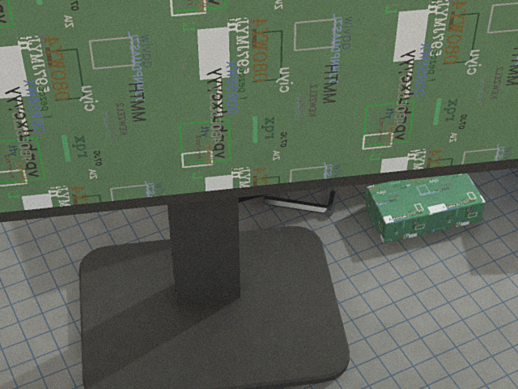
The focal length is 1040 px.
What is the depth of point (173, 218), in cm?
81.5
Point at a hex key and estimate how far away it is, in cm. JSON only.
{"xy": [304, 205], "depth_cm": 97.9}
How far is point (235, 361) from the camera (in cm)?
85.1
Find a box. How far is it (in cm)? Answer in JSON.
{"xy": [422, 206], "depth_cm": 95.1}
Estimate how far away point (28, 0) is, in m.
0.644
